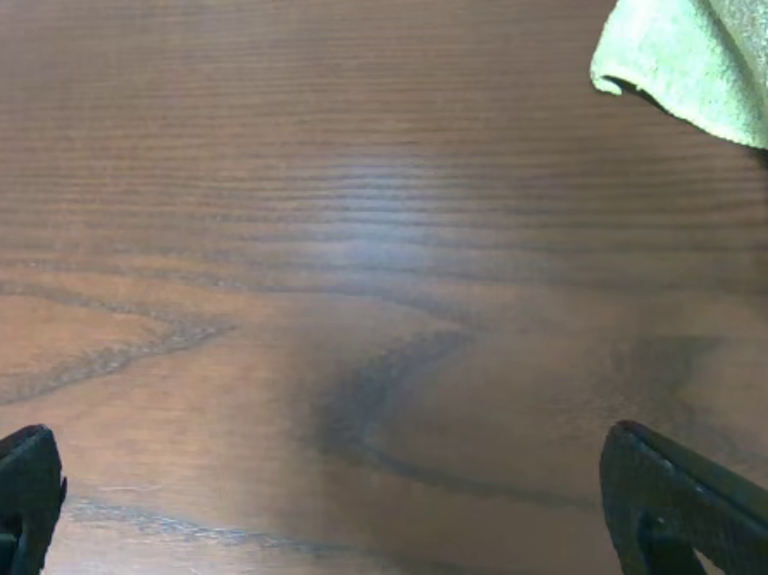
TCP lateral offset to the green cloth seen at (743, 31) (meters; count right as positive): 0.139
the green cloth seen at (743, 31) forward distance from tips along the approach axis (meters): 0.129
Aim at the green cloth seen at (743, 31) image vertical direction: up
